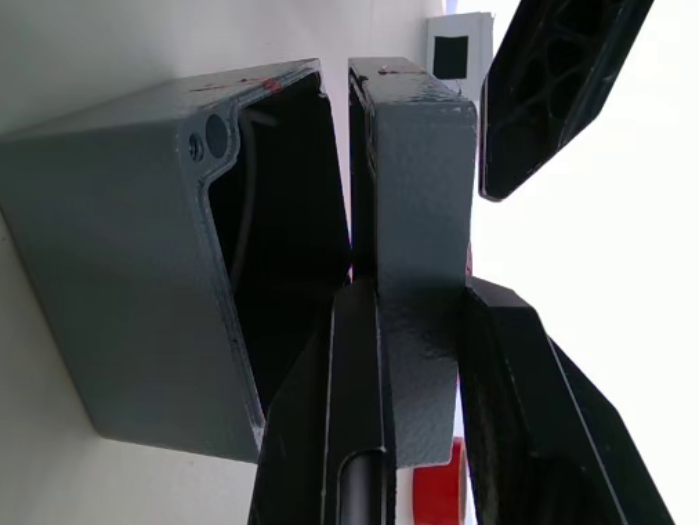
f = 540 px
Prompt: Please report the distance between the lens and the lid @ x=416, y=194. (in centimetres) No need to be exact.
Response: about 8 centimetres

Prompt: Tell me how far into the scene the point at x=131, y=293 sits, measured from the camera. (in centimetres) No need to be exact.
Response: about 10 centimetres

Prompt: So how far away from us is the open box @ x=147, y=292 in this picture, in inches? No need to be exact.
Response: about 4 inches

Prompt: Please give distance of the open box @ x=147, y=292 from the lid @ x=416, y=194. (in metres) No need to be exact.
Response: about 0.05 metres

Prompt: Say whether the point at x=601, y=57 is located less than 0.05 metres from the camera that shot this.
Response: no

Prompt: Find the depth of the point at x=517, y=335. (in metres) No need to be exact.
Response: about 0.07 metres

